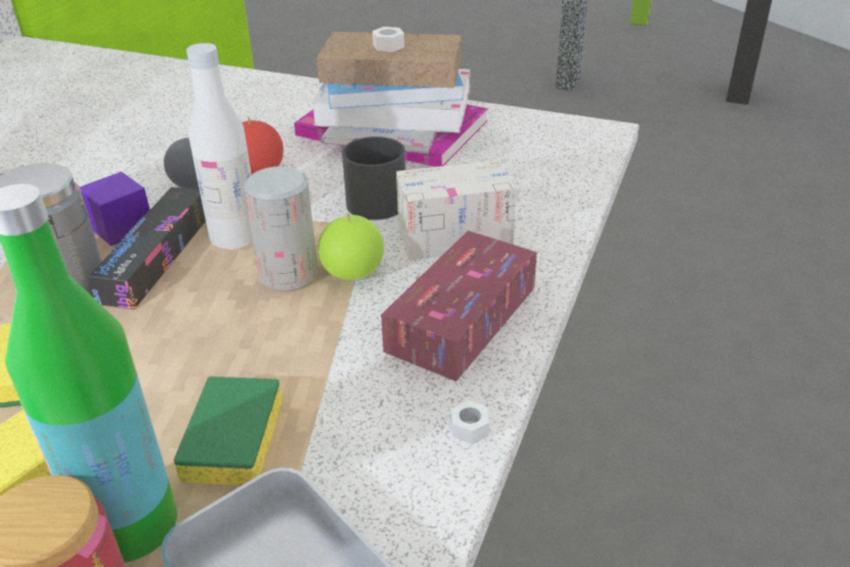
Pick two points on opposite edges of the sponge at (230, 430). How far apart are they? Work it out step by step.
True size ≈ 7.2 cm
Endpoints: (190, 419), (269, 442)
Size in the image = √((269 − 190)² + (442 − 419)²) = 82 px
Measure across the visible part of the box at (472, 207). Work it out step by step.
True size ≈ 13.3 cm
Endpoints: (398, 216), (515, 203)
Size in the image = √((515 − 398)² + (216 − 203)²) = 118 px
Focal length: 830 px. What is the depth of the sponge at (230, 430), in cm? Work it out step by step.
Depth = focal length × true size / size in the image = 830 × 7.2 / 82 = 72.9 cm
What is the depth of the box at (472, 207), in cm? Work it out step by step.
Depth = focal length × true size / size in the image = 830 × 13.3 / 118 = 93.6 cm
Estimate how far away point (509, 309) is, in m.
0.859
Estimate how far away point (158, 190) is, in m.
1.094
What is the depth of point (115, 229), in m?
0.982
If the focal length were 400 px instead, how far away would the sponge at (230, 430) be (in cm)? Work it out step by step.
Depth = focal length × true size / size in the image = 400 × 7.2 / 82 = 35.1 cm
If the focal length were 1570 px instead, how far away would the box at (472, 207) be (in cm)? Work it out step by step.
Depth = focal length × true size / size in the image = 1570 × 13.3 / 118 = 177.0 cm
